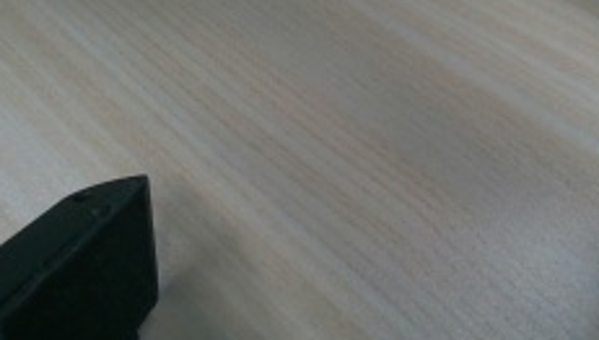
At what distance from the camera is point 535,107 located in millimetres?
113

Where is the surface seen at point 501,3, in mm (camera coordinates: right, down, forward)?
(47, -38, 125)

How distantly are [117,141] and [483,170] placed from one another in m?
0.07

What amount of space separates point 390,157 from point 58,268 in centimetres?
6.7

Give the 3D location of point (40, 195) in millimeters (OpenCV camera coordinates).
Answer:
(-51, 5, 117)

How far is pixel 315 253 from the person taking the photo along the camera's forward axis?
0.11 m

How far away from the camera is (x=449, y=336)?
0.316ft

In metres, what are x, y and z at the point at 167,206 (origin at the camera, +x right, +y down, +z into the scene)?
(-0.025, 0.007, 0.113)

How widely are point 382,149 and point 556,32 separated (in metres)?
0.05

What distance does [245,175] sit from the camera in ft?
0.37

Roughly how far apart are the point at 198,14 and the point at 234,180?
44 mm

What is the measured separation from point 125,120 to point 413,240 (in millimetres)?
65

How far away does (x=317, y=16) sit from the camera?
129 mm

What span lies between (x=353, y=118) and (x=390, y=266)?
0.03m

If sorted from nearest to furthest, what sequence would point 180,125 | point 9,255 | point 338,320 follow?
point 9,255 → point 338,320 → point 180,125

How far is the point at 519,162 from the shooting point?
0.356 ft

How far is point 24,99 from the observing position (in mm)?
127

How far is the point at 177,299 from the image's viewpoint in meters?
0.10

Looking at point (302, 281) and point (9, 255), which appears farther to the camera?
point (302, 281)

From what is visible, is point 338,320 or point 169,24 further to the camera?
point 169,24

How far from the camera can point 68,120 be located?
0.406ft

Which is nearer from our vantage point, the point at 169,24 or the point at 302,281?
the point at 302,281

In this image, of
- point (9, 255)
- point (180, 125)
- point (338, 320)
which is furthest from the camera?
point (180, 125)
